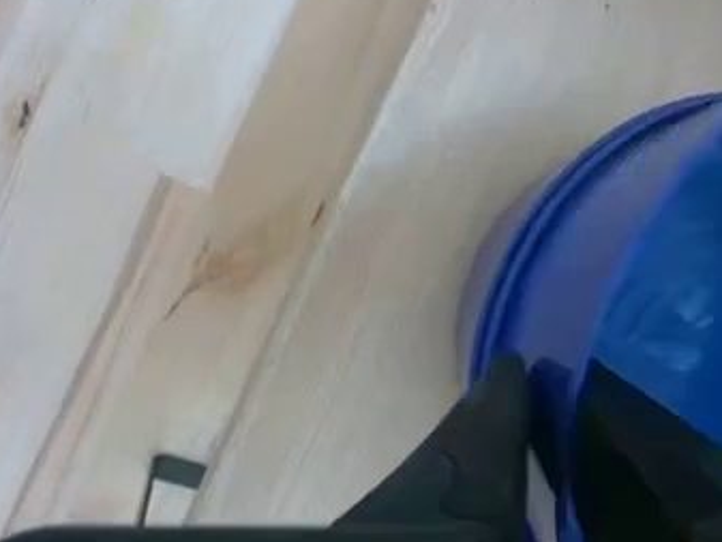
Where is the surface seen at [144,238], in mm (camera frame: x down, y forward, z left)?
(-13, 302, 86)

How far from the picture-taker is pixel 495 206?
0.17 m

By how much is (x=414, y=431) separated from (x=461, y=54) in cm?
9.3

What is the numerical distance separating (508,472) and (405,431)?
0.354ft

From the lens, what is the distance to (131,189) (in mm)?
298

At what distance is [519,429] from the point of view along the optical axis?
78 mm

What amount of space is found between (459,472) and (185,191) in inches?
9.94

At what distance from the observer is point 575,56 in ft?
0.56

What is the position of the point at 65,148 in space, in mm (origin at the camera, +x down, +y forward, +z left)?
(-48, 291, 113)

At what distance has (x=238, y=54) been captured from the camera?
298mm

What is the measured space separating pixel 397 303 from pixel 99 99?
0.596 feet

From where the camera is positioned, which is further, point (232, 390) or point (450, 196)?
point (232, 390)

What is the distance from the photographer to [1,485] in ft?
1.00

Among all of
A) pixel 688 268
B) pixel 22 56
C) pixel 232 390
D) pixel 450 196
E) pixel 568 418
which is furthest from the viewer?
pixel 232 390

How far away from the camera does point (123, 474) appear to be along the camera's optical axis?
0.31 metres

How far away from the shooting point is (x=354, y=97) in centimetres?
30.8

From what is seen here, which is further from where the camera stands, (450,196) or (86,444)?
(86,444)

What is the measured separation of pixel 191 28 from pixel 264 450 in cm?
19.4

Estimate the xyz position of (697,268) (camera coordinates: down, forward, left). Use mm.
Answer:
(0, 142, -73)

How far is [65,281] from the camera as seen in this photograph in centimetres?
29.8

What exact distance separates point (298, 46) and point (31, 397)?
7.04 inches

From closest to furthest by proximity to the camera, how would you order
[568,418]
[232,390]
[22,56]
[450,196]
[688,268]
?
[568,418] < [688,268] < [450,196] < [22,56] < [232,390]

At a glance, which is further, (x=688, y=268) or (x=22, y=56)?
(x=22, y=56)
